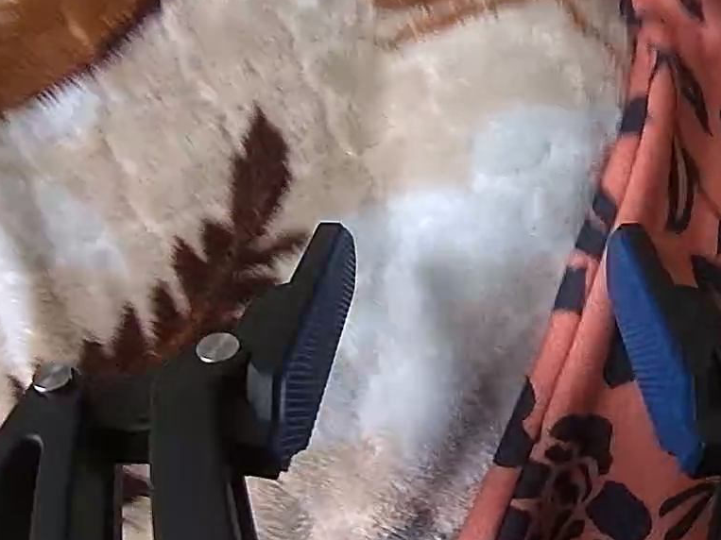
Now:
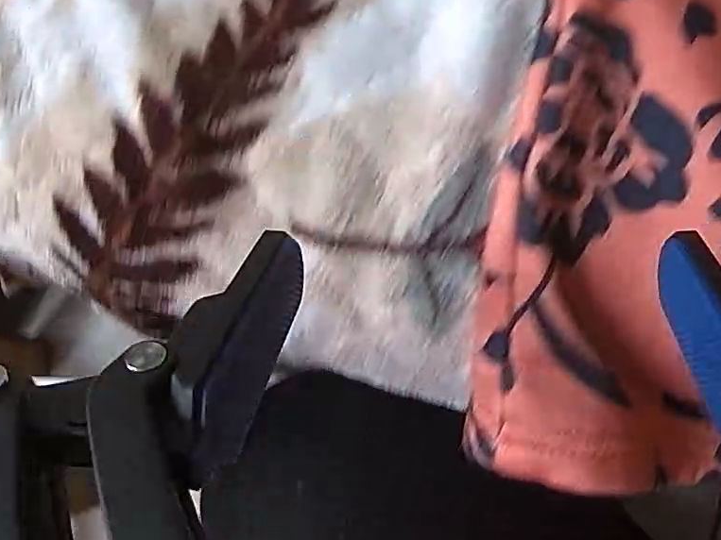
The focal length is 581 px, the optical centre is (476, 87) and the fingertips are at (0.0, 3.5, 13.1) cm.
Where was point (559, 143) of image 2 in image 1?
out of view
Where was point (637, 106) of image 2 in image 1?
[599, 492]
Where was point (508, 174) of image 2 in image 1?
out of view
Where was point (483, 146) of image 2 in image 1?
[423, 513]
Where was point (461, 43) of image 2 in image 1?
[414, 407]
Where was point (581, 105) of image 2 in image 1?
[547, 509]
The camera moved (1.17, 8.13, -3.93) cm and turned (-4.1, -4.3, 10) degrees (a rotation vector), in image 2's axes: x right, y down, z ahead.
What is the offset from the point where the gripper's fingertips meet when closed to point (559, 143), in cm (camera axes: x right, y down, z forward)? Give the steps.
Same point in image 1: out of view, so can't triangulate
Estimated depth ≈ 15.1 cm
Right of the camera = (x - centre x) × depth / focal length = (559 - 476) × 15.1 / 581 = 2.2 cm
Down from the camera = (y - centre y) × depth / focal length = (143 - 87) × 15.1 / 581 = 1.5 cm
Offset = (right, down, depth) - fingertips = (2.2, 1.5, 15.1) - (0.0, 3.5, 13.1) = (2.2, -2.0, 2.0) cm
Is that point where the fingertips would close? no
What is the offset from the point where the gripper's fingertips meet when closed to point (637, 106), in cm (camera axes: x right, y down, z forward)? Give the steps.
Same point in image 1: (599, 492)
Lens distortion: too large to triangulate
Estimated depth ≈ 16.2 cm
Right of the camera = (x - centre x) × depth / focal length = (637 - 476) × 16.2 / 581 = 4.5 cm
Down from the camera = (y - centre y) × depth / focal length = (106 - 87) × 16.2 / 581 = 0.5 cm
Offset = (right, down, depth) - fingertips = (4.5, 0.5, 16.2) - (0.0, 3.5, 13.1) = (4.5, -3.0, 3.1) cm
Is that point where the fingertips would close? no
